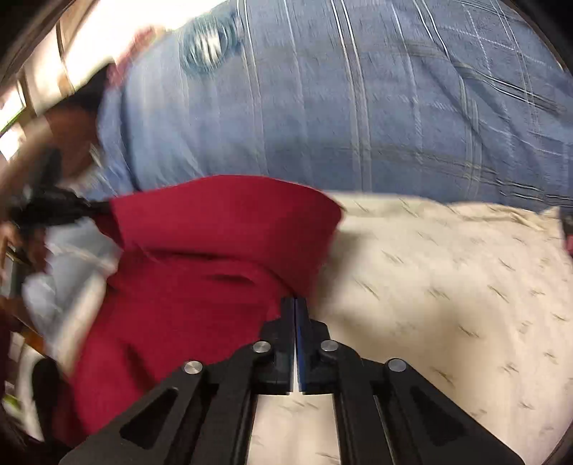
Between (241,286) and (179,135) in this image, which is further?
(179,135)

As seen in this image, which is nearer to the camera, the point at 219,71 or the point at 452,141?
the point at 452,141

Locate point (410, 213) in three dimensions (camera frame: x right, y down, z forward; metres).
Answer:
(0.150, -0.037, 0.240)

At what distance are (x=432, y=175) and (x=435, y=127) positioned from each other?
6.4 cm

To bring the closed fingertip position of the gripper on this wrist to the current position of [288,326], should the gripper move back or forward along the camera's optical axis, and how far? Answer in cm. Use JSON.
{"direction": "back", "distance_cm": 3.7}

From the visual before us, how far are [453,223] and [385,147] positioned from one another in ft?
0.42

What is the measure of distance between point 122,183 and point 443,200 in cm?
71.9

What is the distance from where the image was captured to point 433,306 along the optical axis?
0.15 meters

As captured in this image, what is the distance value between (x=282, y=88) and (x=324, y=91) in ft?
0.21

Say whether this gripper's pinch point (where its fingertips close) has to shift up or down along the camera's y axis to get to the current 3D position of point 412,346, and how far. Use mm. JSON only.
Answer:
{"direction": "down", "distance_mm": 41}

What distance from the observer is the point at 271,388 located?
2.50 inches

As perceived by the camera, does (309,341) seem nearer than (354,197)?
Yes

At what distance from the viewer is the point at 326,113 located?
254mm

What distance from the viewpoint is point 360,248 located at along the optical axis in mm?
220

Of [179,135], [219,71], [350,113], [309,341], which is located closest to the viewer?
[309,341]

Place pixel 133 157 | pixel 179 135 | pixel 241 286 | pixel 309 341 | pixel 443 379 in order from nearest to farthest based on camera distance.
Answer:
1. pixel 309 341
2. pixel 443 379
3. pixel 241 286
4. pixel 179 135
5. pixel 133 157

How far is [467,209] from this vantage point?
218 millimetres

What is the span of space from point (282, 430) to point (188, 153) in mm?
440

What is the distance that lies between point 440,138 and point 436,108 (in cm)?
3.9

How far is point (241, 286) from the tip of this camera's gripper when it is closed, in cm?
7.5

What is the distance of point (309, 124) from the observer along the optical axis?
26.9cm

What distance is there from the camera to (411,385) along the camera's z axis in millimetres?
52

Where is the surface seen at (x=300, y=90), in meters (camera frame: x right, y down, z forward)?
(0.016, -0.213, 0.252)

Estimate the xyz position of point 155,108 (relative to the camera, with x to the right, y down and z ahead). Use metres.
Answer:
(-0.299, -0.303, 0.353)

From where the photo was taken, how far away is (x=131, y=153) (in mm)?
443

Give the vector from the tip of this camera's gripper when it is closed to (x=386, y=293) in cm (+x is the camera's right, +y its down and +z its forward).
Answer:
(8.2, 0.6, 4.2)

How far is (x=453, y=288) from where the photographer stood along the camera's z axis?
6.03 inches
